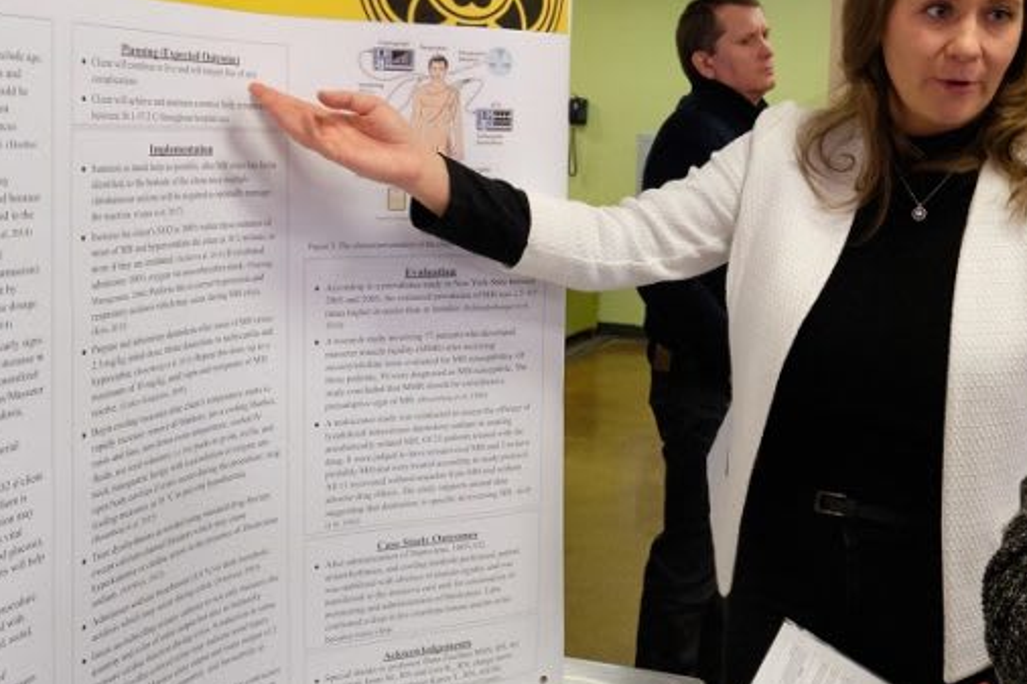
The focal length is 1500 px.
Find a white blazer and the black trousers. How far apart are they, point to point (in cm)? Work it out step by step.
White blazer: pixel (782, 283), depth ≈ 177.9 cm
Black trousers: pixel (682, 536), depth ≈ 290.6 cm
Gap across the image ≈ 53.4 cm
Depth gap = 290.6 - 177.9 = 112.7 cm
Distance = sqrt(gap across the image^2 + depth gap^2) = sqrt(53.4^2 + 112.7^2) = 124.7 cm
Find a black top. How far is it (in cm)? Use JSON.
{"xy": [835, 419], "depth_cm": 175.2}
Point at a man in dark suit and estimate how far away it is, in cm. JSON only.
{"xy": [693, 348], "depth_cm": 282.9}
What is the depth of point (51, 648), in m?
1.37
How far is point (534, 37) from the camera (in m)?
1.70
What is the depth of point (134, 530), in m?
1.43
